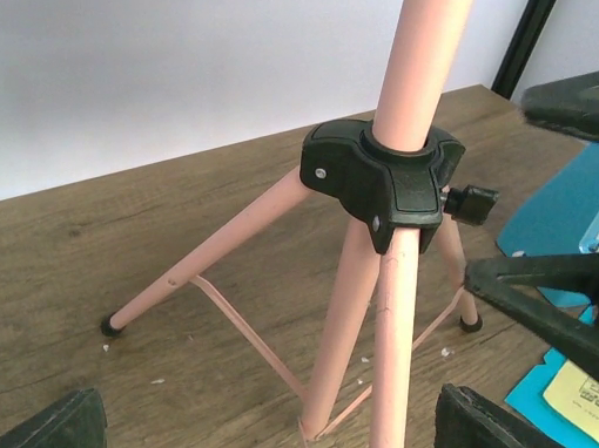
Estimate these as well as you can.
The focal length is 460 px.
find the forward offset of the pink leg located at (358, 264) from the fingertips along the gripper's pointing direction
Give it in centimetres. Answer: 11.6 centimetres
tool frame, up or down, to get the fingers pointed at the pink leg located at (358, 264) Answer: down
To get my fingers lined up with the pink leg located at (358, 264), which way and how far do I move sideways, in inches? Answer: right: 1.6 inches
